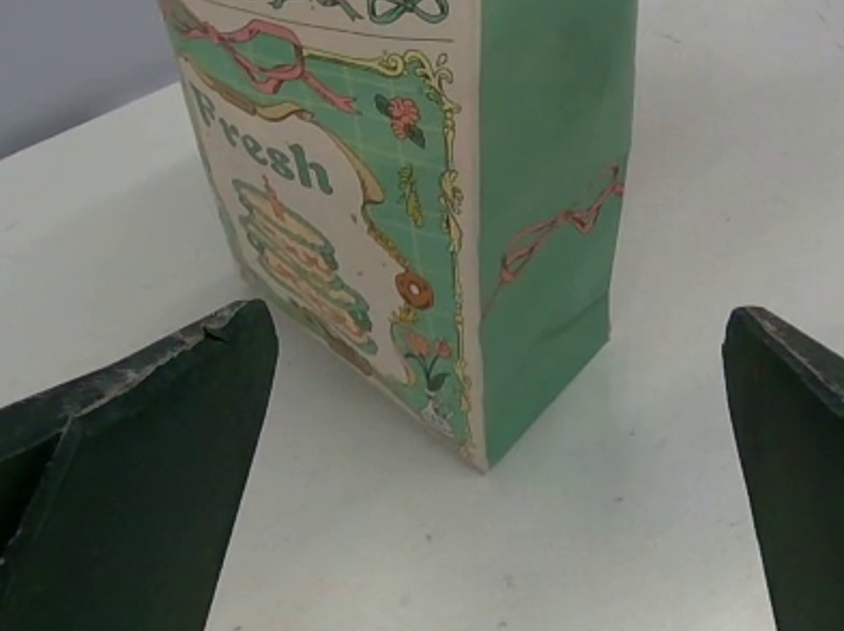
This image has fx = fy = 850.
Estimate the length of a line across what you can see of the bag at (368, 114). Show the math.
True size ≈ 19.5 cm
Edge pixels: (185, 94), (628, 143)
Apparent size = √((628 − 185)² + (143 − 94)²) = 446 px
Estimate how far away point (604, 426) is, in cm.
44.2
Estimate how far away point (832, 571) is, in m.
0.10
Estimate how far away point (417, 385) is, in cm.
41.1
